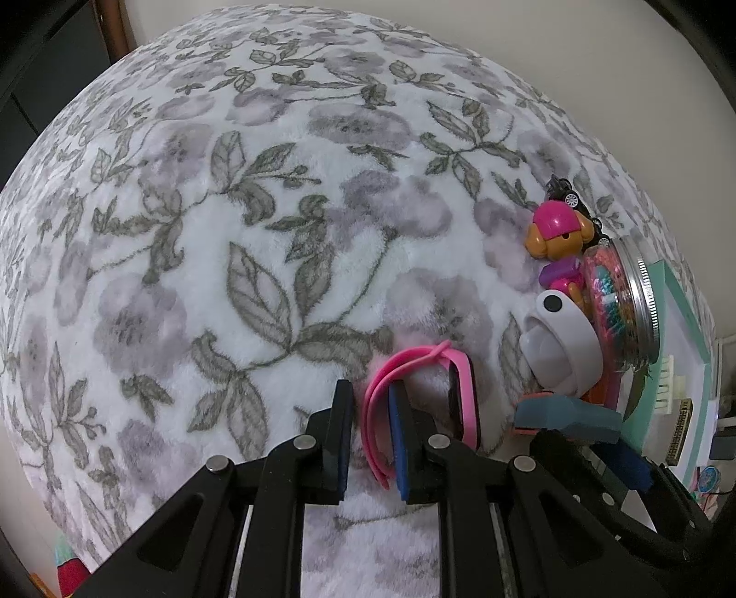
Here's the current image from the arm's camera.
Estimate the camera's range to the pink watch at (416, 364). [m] 0.129 metres or so.
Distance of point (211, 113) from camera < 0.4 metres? Yep.
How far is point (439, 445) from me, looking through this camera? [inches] 3.0 inches.
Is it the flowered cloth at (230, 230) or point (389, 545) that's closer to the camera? That would be point (389, 545).
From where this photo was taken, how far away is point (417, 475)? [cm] 7.0 centimetres from the camera.
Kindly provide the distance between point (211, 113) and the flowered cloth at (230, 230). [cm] Around 12.7 centimetres.
